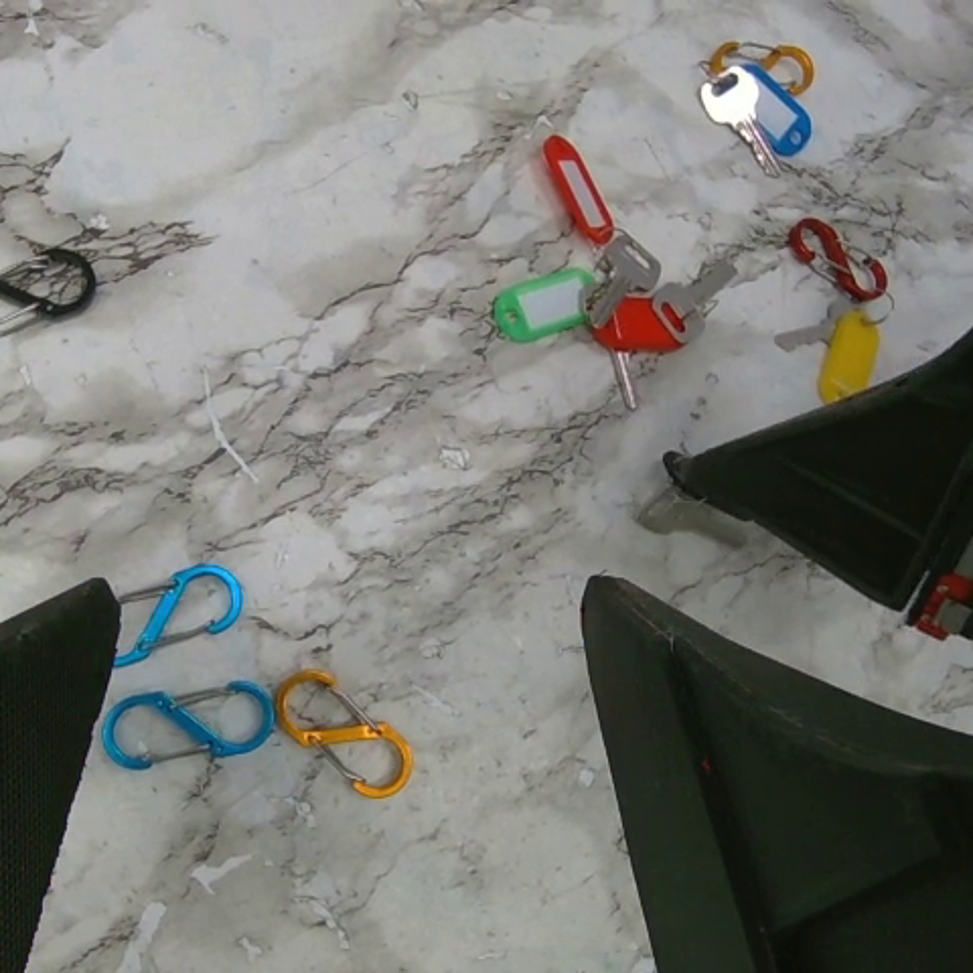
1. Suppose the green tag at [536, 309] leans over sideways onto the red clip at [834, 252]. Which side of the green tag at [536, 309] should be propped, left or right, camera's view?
Right.
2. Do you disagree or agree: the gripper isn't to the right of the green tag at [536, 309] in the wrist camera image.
Agree.
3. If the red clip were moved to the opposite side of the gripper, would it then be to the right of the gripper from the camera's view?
No.
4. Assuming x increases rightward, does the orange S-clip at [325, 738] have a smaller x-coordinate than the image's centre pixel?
Yes.
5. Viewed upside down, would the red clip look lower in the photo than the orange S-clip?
Yes.
